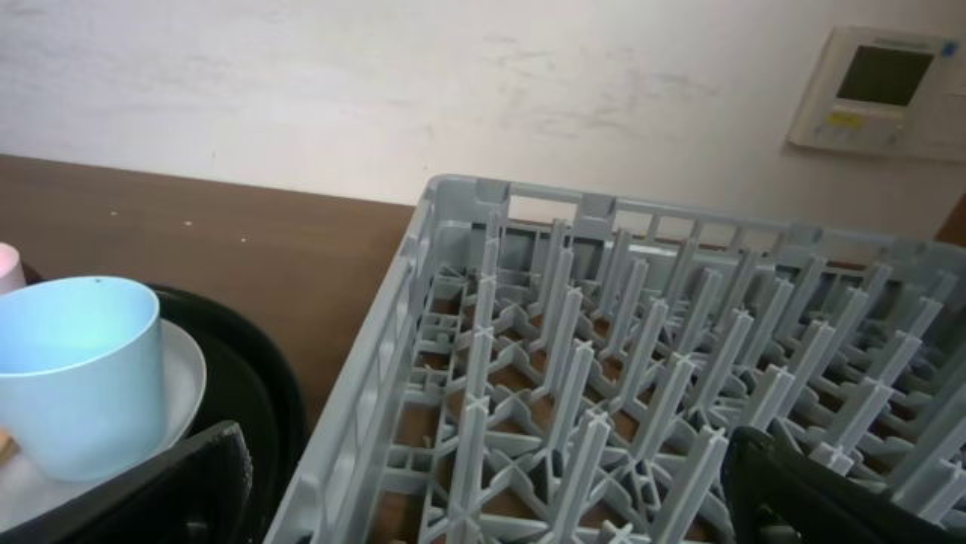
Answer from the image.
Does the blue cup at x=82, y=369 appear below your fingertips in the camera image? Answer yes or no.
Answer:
no
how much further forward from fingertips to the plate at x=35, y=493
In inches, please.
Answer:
4.0
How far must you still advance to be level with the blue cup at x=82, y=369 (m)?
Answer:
0.096
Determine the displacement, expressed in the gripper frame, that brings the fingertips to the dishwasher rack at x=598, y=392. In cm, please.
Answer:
8.5 right; 15.5 down; 21.4 forward
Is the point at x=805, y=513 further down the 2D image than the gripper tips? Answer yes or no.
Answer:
yes
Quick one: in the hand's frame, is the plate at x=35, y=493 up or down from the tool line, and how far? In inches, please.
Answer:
5.1 down
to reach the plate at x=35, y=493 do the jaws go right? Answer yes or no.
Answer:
no
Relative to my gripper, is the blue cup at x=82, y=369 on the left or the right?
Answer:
left
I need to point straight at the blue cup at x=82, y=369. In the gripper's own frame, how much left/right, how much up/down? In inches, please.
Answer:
6.6 left; 2.0 down
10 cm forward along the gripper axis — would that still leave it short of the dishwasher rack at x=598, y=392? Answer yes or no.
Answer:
yes
